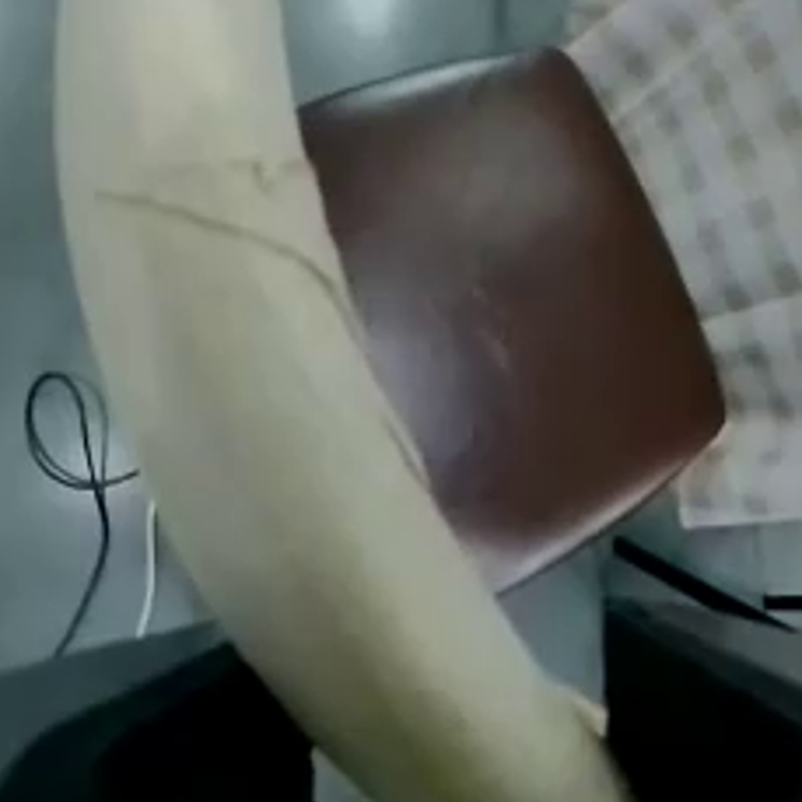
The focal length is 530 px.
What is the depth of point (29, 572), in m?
0.524
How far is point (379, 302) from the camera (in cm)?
34.1
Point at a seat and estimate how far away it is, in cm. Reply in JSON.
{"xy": [537, 351], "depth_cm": 38.3}
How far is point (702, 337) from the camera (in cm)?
46.4
